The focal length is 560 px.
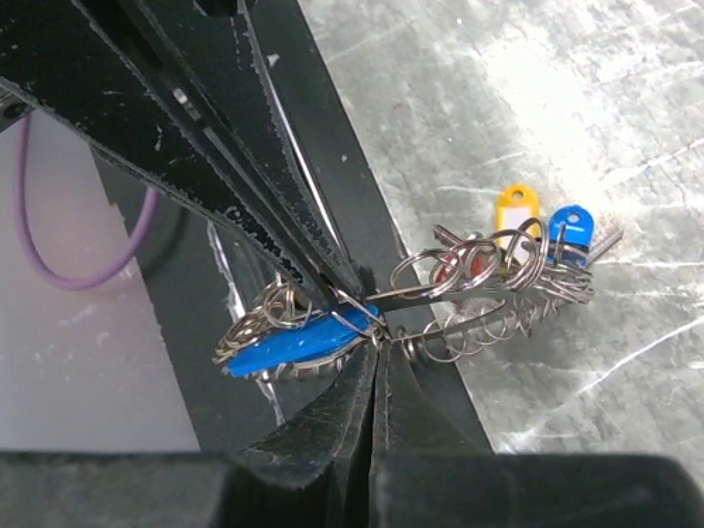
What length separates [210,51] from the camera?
10.0 centimetres

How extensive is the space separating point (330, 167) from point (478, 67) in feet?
0.332

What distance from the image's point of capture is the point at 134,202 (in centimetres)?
36.6

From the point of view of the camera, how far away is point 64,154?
393 millimetres

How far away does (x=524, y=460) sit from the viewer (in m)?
0.033

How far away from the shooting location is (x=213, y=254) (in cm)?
34.0

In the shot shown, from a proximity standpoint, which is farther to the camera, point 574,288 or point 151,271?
point 151,271

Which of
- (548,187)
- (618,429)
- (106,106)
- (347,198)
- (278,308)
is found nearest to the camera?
(106,106)

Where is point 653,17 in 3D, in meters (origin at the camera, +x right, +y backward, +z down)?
(0.157, -0.279, -0.129)

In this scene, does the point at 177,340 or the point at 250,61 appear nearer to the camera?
the point at 250,61

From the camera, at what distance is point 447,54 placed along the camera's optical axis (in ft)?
1.035

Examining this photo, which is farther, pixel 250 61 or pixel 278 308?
pixel 278 308

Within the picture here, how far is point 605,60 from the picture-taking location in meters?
0.284

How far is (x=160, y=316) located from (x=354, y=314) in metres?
0.230

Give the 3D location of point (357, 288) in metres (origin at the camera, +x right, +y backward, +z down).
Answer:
(0.002, -0.144, 0.006)

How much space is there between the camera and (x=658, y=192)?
0.265 metres

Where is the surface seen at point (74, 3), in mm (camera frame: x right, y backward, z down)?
(-41, -87, -38)

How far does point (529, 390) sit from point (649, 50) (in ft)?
0.611

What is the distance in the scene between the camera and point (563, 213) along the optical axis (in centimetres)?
26.4

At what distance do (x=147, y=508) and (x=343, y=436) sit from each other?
0.175ft

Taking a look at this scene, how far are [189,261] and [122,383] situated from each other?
0.281 feet

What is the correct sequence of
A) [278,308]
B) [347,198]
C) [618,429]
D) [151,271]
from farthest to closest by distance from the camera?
[151,271], [347,198], [618,429], [278,308]

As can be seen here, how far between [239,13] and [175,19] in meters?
0.011
